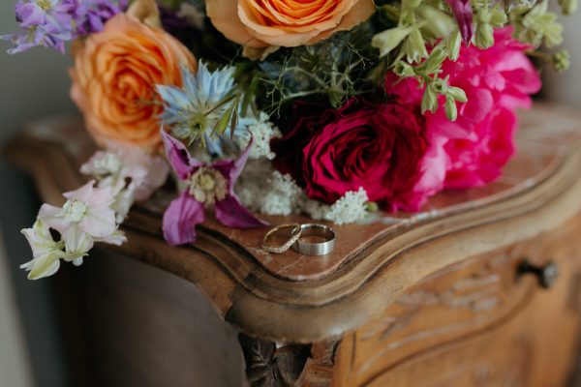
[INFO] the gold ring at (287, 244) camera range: 42.4 cm
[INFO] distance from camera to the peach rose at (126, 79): 48.1 cm
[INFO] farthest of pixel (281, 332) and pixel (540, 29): pixel (540, 29)
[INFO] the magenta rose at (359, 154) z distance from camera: 44.2 cm
